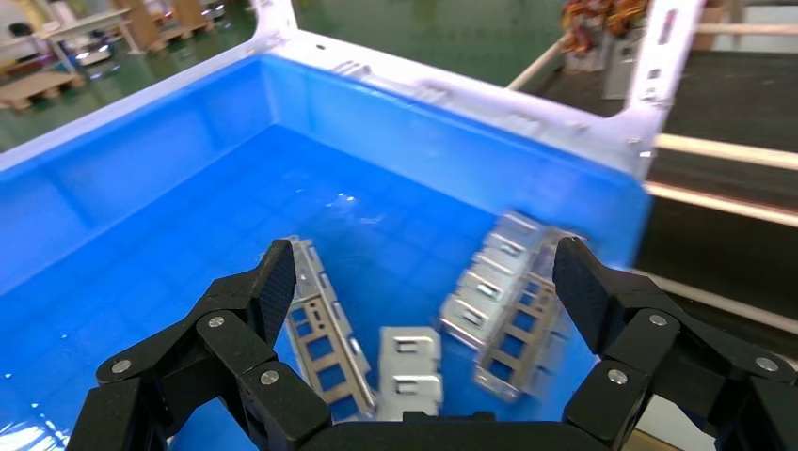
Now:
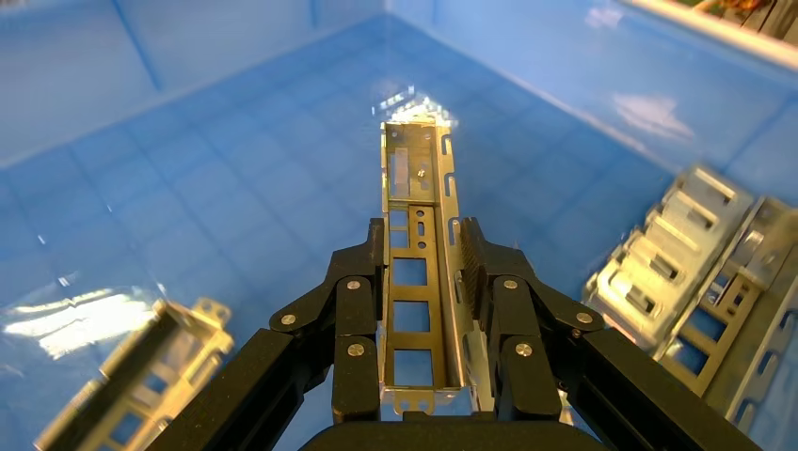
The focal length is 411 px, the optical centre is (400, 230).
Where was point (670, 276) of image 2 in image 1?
[493, 295]
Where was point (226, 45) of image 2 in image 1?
[147, 178]
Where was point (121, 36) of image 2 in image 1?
[59, 191]
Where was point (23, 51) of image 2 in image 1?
out of view
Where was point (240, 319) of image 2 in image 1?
hidden
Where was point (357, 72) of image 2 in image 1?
[258, 180]
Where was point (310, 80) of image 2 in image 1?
[221, 193]
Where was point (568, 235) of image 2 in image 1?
[428, 278]
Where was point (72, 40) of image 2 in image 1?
[18, 204]
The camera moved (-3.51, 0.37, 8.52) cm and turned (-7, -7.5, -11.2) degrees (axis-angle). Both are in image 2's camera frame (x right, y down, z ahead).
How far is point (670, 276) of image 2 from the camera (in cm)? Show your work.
Same point in image 1: (493, 295)
Lens distortion: small
With the camera's turn undone = (493, 295) rotated by (7, 7.5, 11.2) degrees = (539, 268)
Shift in x = 539 - 670 = -131 px
Pixels from centre = 539 - 400 = 139 px
Depth = (focal length * move right - pixels from centre * move ahead) / shift = (411 * (-3.51) - 139 * 8.52) / (-131) = (-1442.61 - 1184.28) / (-131) = -2626.89 / (-131) = 20.1 cm
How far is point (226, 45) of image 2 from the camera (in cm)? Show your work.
Same point in image 1: (147, 178)
Lens distortion: small
With the camera's turn undone = (147, 178) rotated by (7, 7.5, 11.2) degrees = (228, 90)
Shift in y = 90 - 45 = 45 px
Pixels from centre = 90 - 230 = -140 px
Depth = (focal length * move down - pixels from centre * move ahead) / shift = (411 * 0.37 - (-140) * 8.52) / 45 = (152.07 - (-1192.8)) / 45 = 1344.87 / 45 = 29.9 cm
